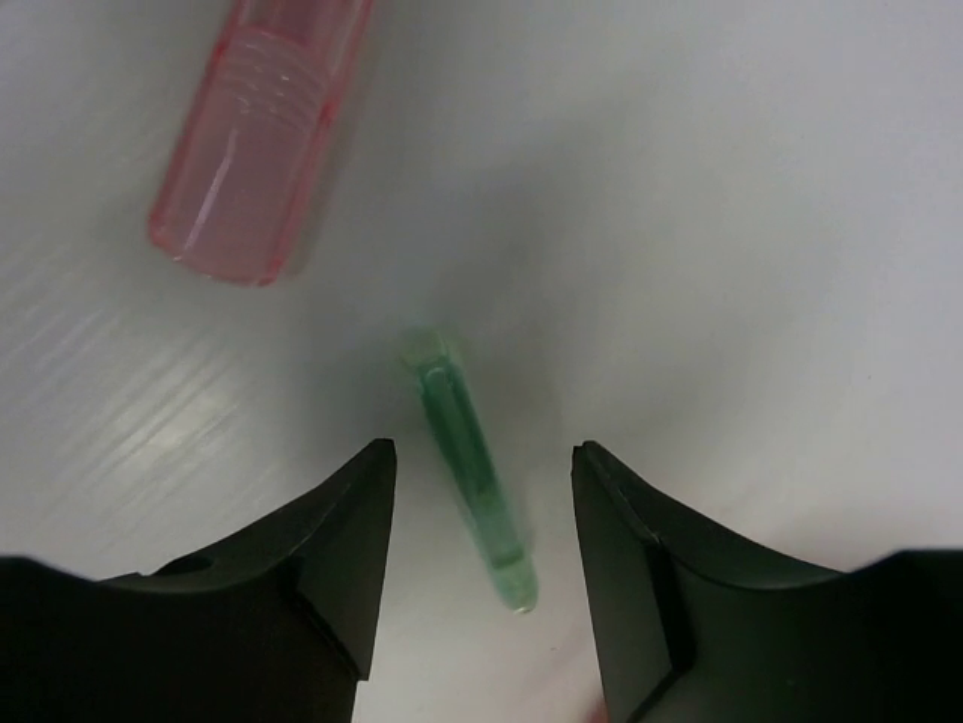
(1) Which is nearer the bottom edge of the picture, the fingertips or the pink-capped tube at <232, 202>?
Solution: The fingertips
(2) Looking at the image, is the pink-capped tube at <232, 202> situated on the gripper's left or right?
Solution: Left
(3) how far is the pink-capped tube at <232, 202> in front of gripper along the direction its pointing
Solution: 0.023 m
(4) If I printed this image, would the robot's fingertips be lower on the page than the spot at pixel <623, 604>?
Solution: No
